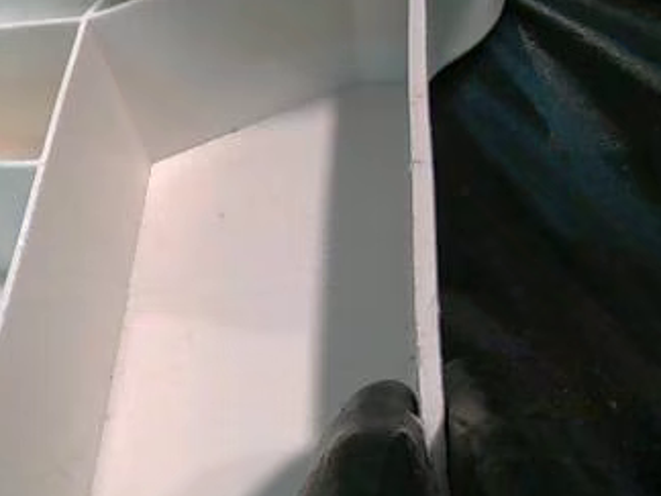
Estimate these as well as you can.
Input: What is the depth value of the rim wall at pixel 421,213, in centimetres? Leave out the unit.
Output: 10.9
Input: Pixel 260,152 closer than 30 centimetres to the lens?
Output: yes
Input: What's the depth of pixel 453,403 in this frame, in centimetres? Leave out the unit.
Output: 8.1
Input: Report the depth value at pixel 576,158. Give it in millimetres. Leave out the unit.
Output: 160
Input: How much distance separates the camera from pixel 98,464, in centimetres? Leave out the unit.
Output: 13.8
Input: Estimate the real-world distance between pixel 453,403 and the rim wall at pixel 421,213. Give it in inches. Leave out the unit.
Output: 1.3
